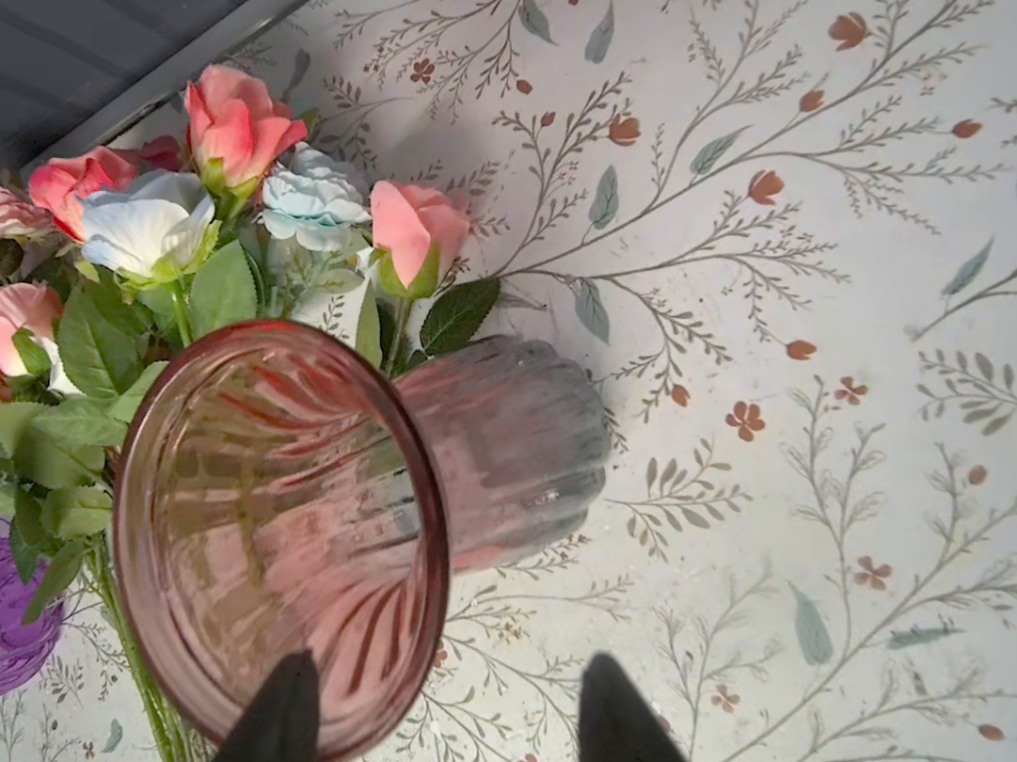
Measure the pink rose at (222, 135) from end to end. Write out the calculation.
Actual size ≈ 5.3 cm
Edges: (195, 163), (267, 91)
Apparent size = √((267 - 195)² + (163 - 91)²) = 102 px
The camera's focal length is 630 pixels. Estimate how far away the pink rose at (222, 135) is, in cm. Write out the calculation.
Distance from the camera = focal length × actual size / apparent size = 630 × 5.3 / 102 = 32.7 cm
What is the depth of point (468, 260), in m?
0.364
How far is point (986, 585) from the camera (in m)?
0.265
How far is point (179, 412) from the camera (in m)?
0.168
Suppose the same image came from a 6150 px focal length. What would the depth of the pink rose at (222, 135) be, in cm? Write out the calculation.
Distance from the camera = focal length × actual size / apparent size = 6150 × 5.3 / 102 = 319.6 cm
